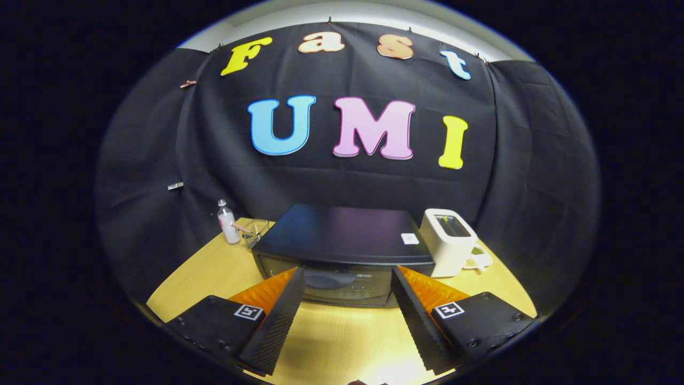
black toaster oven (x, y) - x=342, y=235
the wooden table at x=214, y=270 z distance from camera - 0.376 m
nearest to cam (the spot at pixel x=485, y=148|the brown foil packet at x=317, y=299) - not found
